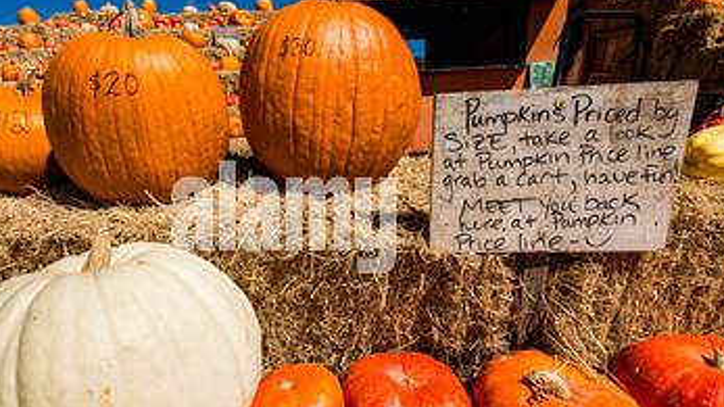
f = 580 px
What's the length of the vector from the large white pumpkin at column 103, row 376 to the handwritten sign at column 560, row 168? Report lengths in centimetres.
77.7 cm
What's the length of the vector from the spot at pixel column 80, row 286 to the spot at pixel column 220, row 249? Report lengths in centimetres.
28.7 cm
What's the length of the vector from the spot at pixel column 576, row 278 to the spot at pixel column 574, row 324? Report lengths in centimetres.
8.8 cm
